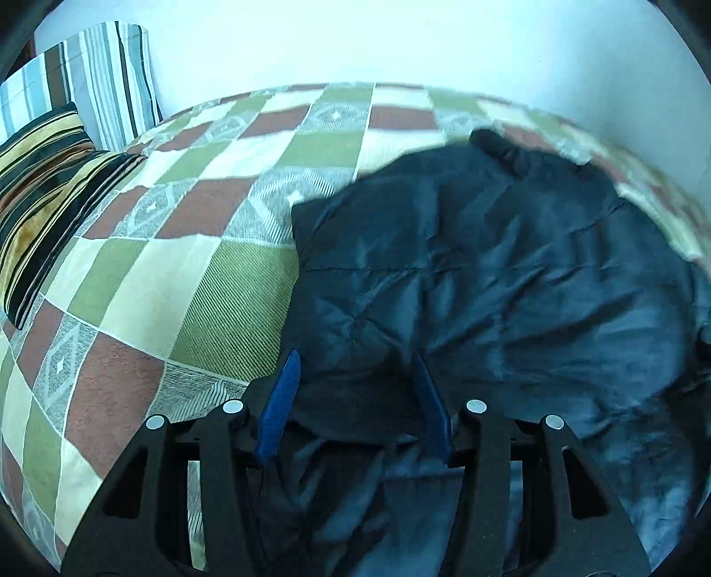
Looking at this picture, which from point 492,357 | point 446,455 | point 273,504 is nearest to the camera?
point 446,455

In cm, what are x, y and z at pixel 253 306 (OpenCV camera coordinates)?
(-6.7, 1.2, 17.0)

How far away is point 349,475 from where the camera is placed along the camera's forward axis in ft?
0.296

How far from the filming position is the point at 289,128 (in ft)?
1.100

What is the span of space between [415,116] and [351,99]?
131 mm

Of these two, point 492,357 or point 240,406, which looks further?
point 492,357

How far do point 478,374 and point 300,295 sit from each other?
0.312 feet

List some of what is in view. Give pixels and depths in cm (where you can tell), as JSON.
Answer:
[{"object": "taller pillow", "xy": [102, 84]}, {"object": "cushion", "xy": [42, 195]}, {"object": "bed", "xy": [147, 284], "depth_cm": 18.4}, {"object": "wall", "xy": [355, 40]}]

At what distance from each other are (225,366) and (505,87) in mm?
699

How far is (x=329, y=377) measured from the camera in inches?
4.55

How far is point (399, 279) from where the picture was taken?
13.6 centimetres

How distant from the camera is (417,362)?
4.11 inches

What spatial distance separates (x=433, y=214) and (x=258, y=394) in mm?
140

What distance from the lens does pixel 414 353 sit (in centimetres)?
11.1

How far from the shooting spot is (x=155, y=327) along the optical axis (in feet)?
0.523

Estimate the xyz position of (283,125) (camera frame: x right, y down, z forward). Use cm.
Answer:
(-10.7, -23.9, 34.5)

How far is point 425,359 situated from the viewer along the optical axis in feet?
0.338

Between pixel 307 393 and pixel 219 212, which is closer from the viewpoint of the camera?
pixel 307 393
